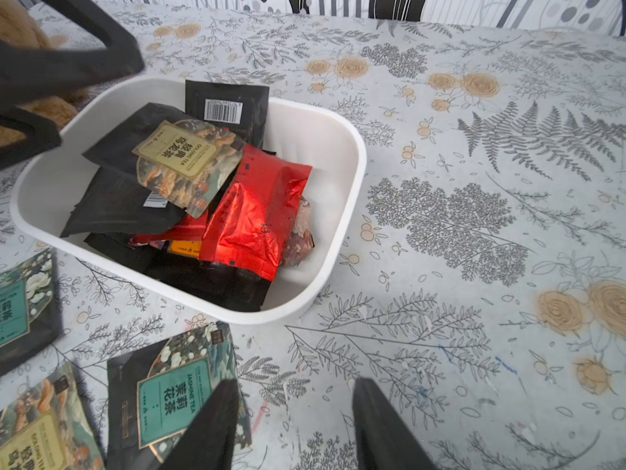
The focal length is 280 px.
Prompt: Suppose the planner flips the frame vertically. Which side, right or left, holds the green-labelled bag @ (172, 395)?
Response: left

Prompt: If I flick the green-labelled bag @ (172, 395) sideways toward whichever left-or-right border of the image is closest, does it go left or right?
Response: left

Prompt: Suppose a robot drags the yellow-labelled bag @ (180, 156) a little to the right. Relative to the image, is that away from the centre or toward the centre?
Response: toward the centre

